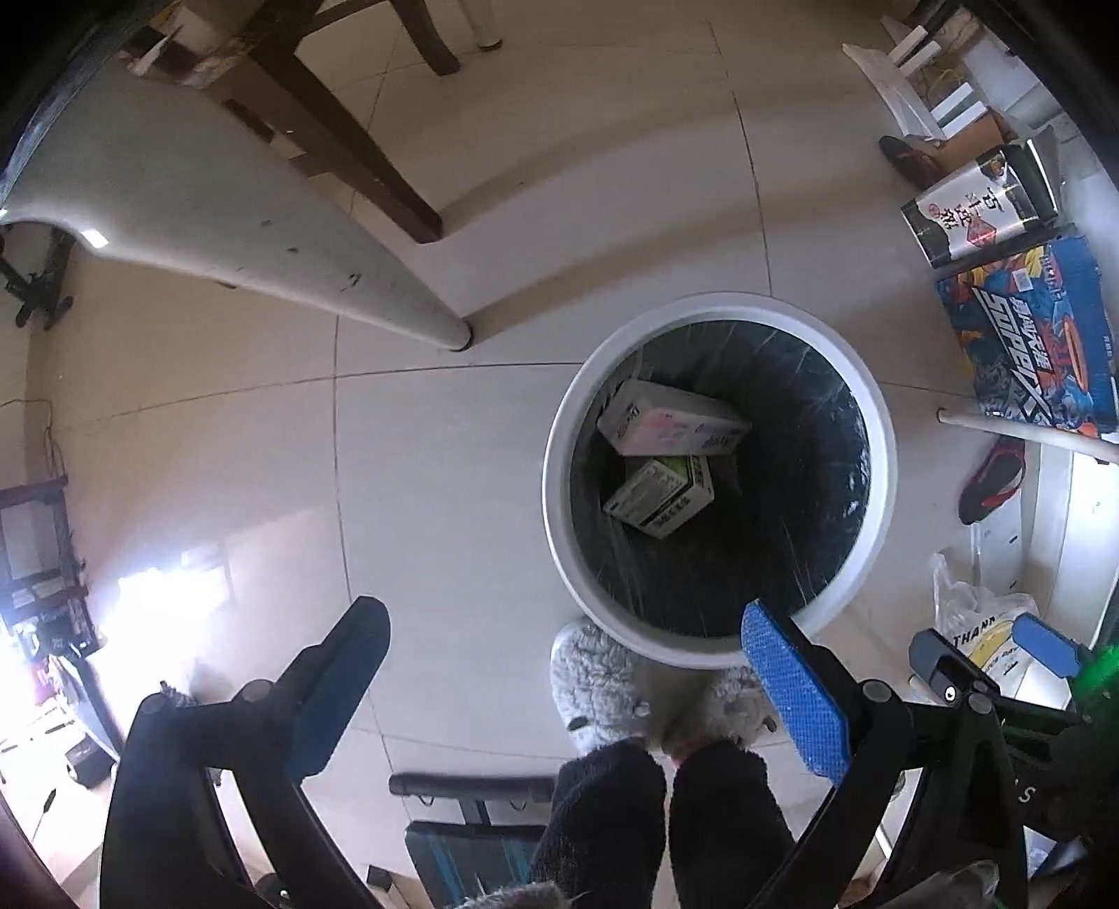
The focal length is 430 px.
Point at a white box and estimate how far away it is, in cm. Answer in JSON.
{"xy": [666, 494], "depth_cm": 37.8}
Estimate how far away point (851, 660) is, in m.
0.538
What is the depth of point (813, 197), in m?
0.459
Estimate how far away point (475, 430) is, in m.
0.532
